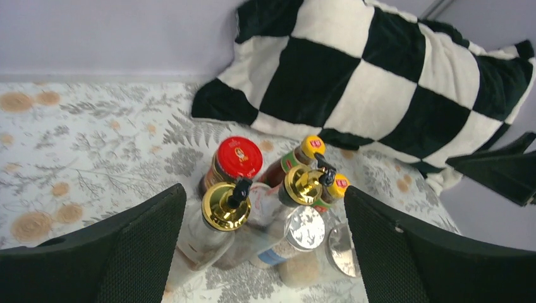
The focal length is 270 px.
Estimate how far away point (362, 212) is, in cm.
11.9
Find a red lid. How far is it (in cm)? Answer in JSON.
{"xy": [239, 154], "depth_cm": 37.5}
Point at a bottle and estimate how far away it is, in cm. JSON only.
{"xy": [205, 240], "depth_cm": 22.4}
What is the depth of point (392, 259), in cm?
9.1
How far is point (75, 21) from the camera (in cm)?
40.9
